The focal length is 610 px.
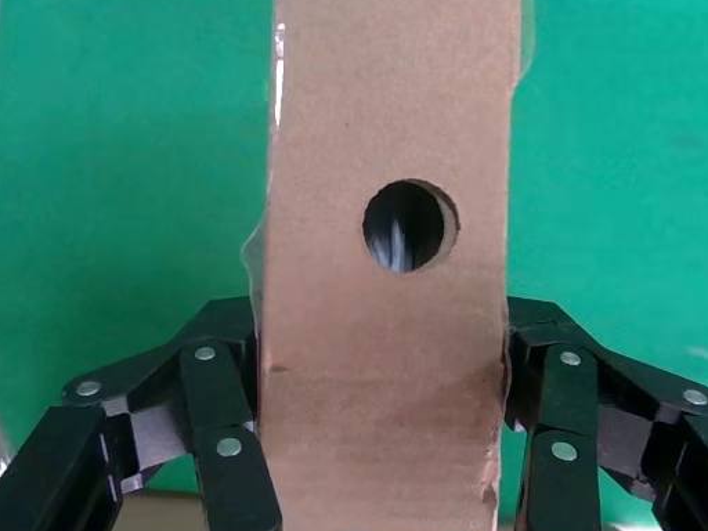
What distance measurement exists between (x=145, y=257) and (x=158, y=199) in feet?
0.127

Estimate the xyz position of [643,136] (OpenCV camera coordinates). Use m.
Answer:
(0.187, -0.084, 0.391)

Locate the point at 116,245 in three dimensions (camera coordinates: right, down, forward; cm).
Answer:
(-15.4, -1.3, 38.8)

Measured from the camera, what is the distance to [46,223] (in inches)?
15.13

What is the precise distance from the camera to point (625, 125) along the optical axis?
390 millimetres

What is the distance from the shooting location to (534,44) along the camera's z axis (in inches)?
15.18

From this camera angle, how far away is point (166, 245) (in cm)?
39.1

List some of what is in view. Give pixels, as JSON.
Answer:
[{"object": "box", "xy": [393, 118]}]

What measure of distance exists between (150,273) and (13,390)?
0.375 feet

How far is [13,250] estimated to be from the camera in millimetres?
383

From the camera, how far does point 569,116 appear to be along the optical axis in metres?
0.388

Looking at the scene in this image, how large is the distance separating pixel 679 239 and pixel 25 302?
1.393 feet

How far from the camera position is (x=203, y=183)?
0.390 meters

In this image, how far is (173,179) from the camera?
0.389m

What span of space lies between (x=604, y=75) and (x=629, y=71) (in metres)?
0.017
